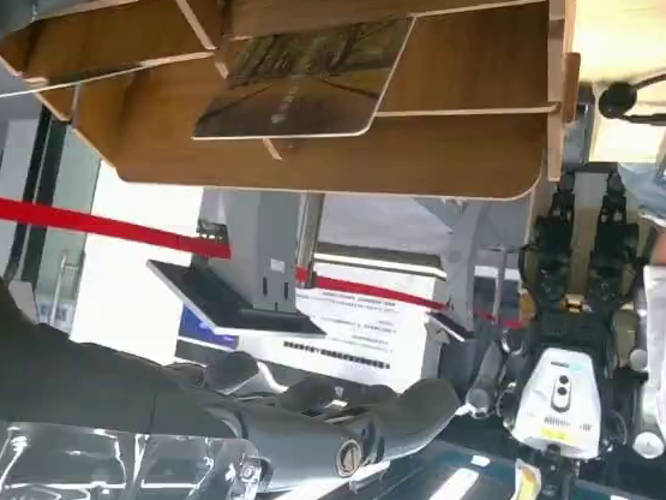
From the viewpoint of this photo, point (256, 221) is 4 ft away.
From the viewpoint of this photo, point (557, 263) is 6 ft away.
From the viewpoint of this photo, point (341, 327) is 25 ft away.
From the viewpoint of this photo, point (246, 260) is 4 ft away.
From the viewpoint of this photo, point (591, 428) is 6 ft away.
